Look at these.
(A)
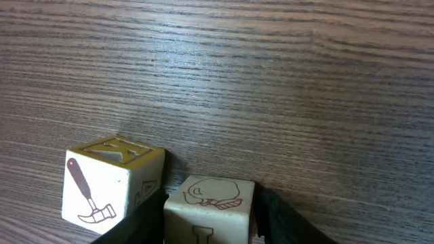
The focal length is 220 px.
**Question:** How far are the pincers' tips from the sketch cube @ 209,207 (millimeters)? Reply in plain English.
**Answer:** The sketch cube @ 209,207 lies roughly 20 mm from the fingertips.

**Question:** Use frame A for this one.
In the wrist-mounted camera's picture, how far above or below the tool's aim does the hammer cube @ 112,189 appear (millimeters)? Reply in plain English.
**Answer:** In the wrist camera image, the vertical offset of the hammer cube @ 112,189 from the gripper's pointing line is 14 mm up.

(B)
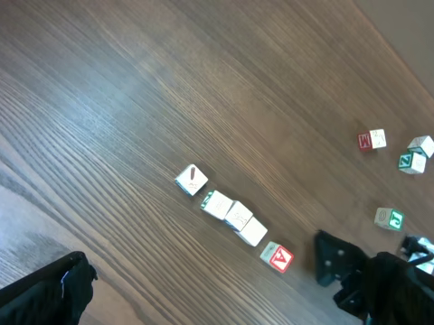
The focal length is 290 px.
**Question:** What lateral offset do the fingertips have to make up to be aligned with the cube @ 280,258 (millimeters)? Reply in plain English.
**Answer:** Laterally, the cube @ 280,258 lies away from the gripper tips by 66 mm right.

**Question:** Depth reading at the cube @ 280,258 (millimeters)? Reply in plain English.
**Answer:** The distance from the camera to the cube @ 280,258 is 412 mm.

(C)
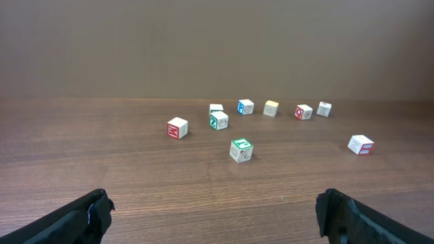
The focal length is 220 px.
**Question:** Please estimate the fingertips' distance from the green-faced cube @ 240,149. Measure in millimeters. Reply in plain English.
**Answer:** The green-faced cube @ 240,149 sits 293 mm from the gripper's fingertips.

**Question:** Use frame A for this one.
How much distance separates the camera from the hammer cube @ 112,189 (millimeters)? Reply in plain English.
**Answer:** Relative to the camera, the hammer cube @ 112,189 sits at a depth of 82 mm.

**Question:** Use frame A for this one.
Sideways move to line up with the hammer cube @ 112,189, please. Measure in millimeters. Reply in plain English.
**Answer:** The lateral move that lines the hand up with the hammer cube @ 112,189 is 38 mm left.

